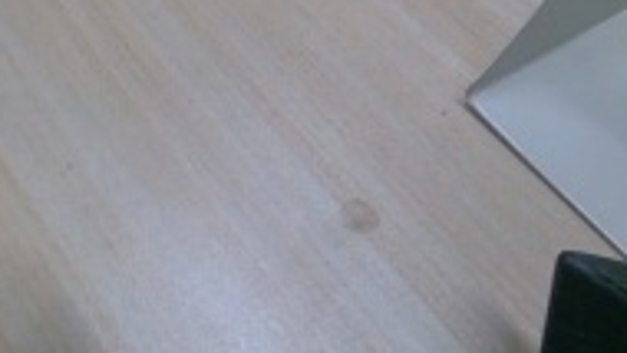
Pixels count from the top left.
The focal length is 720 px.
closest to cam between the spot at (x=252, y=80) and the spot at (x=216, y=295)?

Of the spot at (x=252, y=80) and the spot at (x=216, y=295), the camera is closer to the spot at (x=216, y=295).

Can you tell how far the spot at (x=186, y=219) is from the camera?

From where the picture was taken, the spot at (x=186, y=219) is about 4.6 in away.

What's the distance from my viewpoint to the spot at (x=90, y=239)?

The depth of the spot at (x=90, y=239) is 4.4 in.

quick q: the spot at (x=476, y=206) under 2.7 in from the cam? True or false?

false

